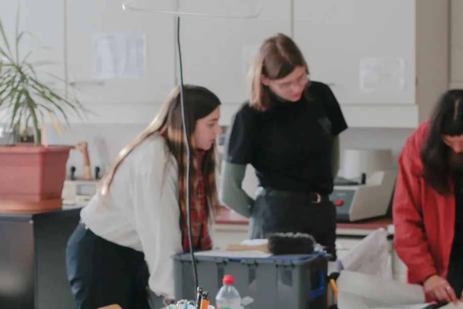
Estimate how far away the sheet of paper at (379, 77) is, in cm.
600.0
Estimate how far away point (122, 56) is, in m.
6.50
